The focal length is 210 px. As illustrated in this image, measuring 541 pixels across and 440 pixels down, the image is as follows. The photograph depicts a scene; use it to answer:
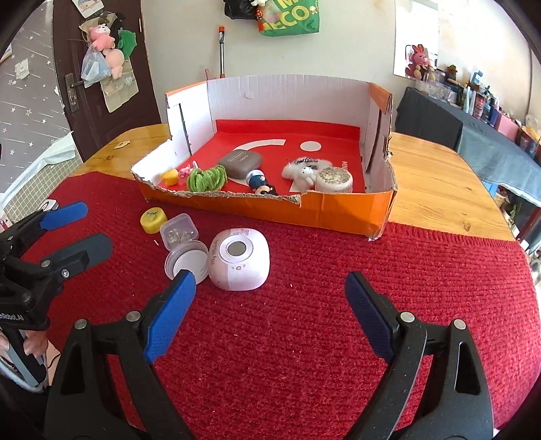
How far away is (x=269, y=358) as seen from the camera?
4.78 inches

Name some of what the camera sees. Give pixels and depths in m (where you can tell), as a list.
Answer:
- yellow cap [153, 216]
- open cardboard box [330, 210]
- white round lid [186, 260]: 0.175 m
- door [101, 84]
- clear small box [178, 230]

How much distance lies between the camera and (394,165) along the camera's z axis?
27.5 cm

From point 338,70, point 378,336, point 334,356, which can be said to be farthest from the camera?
point 338,70

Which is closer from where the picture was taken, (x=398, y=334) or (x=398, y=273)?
(x=398, y=334)

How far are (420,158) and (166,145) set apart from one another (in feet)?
1.439

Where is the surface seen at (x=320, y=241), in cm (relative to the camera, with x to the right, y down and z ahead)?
(4.8, 1.7, 18.3)

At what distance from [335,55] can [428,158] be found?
986 mm

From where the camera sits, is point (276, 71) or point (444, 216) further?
point (276, 71)

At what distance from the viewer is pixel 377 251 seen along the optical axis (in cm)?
16.8

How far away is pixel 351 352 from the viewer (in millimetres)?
117

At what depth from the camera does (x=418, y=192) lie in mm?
228

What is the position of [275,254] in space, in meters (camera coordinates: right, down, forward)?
(0.008, 0.028, 0.178)

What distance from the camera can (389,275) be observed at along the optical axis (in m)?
0.152

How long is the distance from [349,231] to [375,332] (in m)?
0.122

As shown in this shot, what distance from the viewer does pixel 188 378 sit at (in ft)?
0.361

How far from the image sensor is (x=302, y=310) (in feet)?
0.470

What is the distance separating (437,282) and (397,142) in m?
0.313
